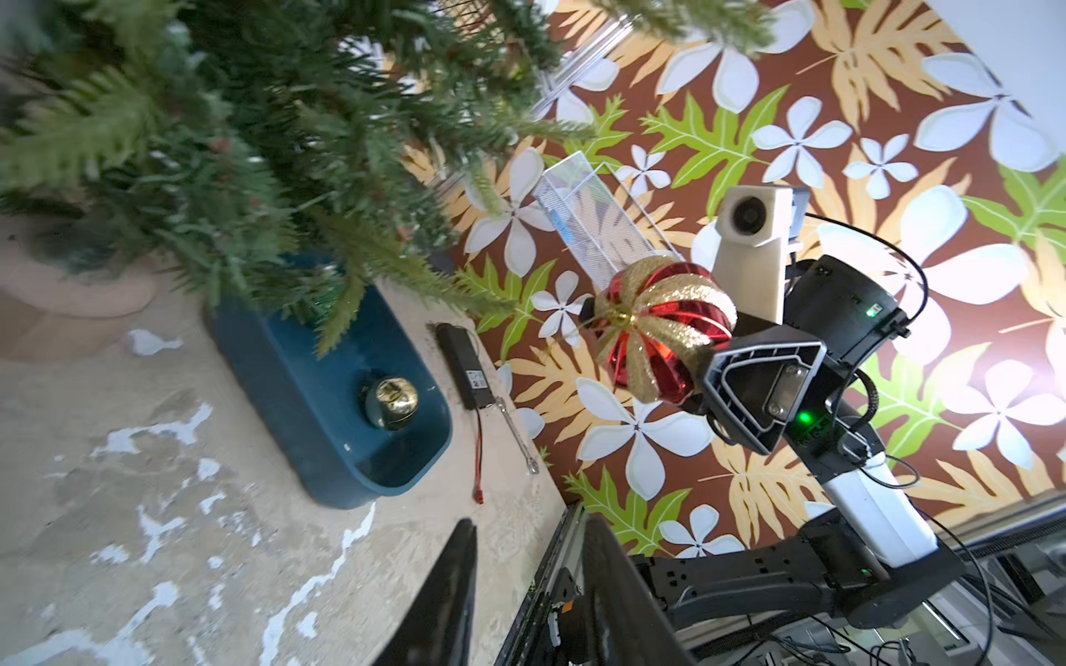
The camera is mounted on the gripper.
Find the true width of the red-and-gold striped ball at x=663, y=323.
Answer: roughly 2.5 in
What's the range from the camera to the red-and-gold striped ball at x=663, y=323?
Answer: 6.9 in or so.
